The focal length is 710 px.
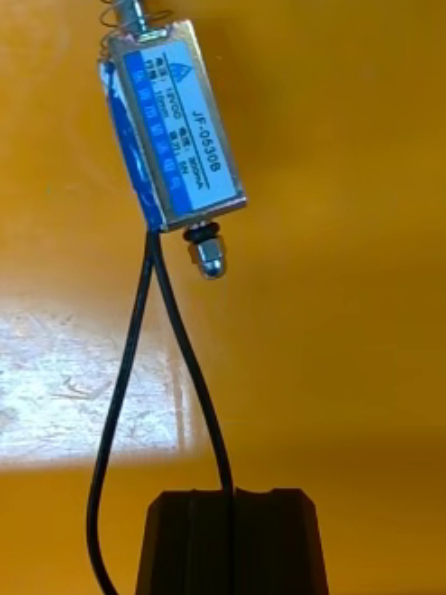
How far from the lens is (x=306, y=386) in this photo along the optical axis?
0.16 meters

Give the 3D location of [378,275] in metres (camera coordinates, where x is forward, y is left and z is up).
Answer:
(0.146, -0.032, 0.005)

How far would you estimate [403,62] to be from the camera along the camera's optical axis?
121mm

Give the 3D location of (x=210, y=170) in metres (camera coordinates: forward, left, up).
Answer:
(0.112, 0.002, 0.020)

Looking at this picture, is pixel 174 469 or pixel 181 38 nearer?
pixel 181 38

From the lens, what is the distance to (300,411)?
0.17m

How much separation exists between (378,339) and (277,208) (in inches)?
1.51

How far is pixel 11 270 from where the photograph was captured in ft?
0.47

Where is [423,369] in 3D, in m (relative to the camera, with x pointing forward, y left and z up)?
(0.159, -0.044, -0.015)

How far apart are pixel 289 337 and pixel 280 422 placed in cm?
2.3

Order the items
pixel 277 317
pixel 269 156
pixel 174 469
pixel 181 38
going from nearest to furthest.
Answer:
1. pixel 181 38
2. pixel 269 156
3. pixel 277 317
4. pixel 174 469

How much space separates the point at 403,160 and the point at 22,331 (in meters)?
0.09

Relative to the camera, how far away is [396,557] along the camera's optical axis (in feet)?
0.63

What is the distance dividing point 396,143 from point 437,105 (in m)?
0.01

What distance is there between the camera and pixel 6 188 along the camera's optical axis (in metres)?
0.13

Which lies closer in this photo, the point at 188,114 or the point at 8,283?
the point at 188,114

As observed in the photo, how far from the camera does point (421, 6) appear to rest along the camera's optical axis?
0.12 m

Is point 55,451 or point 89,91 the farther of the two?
point 55,451

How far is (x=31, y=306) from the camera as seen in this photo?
0.15 meters

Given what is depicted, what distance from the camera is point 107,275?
145 mm

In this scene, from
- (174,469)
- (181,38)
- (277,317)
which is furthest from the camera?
(174,469)

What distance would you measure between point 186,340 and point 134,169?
5.0 centimetres

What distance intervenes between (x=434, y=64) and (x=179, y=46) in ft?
0.16
